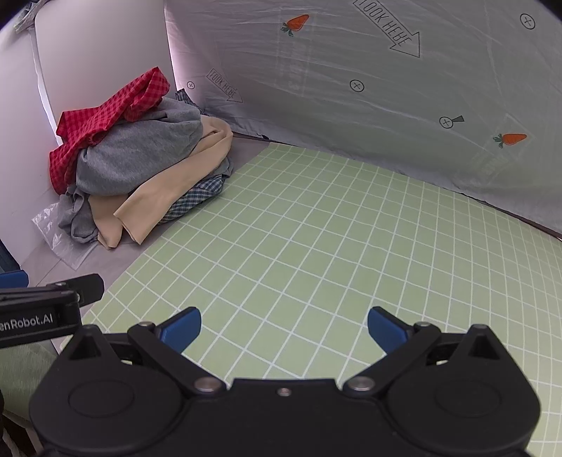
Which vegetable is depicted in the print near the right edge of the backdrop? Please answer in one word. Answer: Carrot
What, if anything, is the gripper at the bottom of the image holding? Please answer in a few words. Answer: Nothing; it is empty.
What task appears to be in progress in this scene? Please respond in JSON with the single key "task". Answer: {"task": "handling a pile of cloth items, possibly to sort or fold them"}
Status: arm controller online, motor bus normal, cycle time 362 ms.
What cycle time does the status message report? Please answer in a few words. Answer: 362 ms
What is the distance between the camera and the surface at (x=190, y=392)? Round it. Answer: 5 cm
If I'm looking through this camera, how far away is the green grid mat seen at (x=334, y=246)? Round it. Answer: 39 cm
